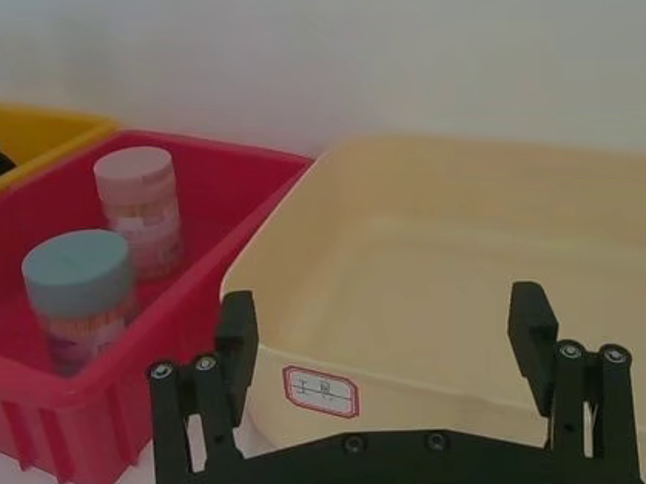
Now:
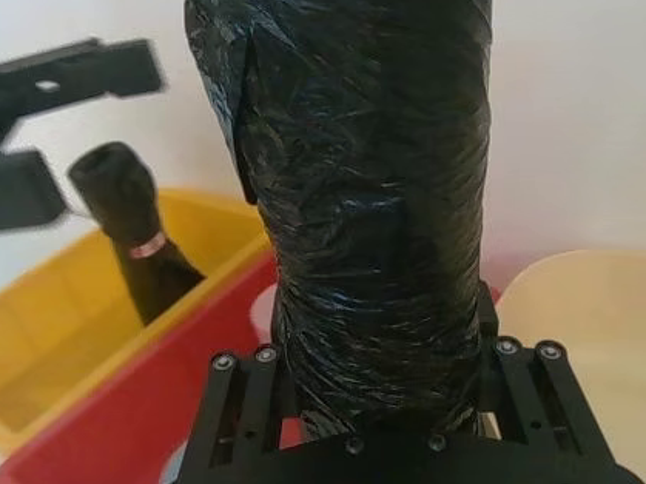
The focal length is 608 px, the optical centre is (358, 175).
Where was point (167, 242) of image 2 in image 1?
out of view
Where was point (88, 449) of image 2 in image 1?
out of view
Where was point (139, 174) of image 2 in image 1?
out of view
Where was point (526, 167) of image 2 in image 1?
[337, 66]
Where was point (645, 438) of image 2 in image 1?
[421, 268]
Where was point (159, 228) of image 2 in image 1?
out of view
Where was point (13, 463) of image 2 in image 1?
out of view
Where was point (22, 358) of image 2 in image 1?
out of view
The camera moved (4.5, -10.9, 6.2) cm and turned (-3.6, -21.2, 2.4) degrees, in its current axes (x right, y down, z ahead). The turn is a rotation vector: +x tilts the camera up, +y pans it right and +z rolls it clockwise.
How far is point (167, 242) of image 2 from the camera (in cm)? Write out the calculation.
Match in image 1: out of view, so can't triangulate
Estimated depth ≈ 45.6 cm
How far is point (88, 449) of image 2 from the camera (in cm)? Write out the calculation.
Match in image 1: out of view, so can't triangulate
Estimated depth ≈ 34.1 cm
